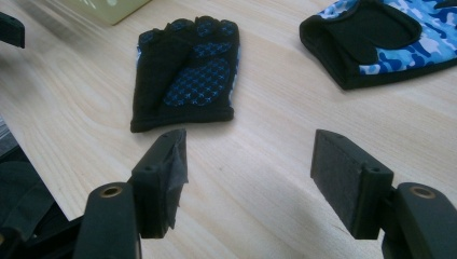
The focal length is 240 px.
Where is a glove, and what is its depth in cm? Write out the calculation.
Location: (188, 53)
Edge pixels: (137, 71), (234, 79)
Size in the image = √((234 − 137)² + (79 − 71)²) = 97 px
Physical size ≈ 7.5 cm
Distance = focal length × physical size ÷ size in the image = 240 × 7.5 ÷ 97 = 18.6 cm
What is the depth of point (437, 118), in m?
0.137
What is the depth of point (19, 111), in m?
0.194
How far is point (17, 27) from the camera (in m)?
0.201
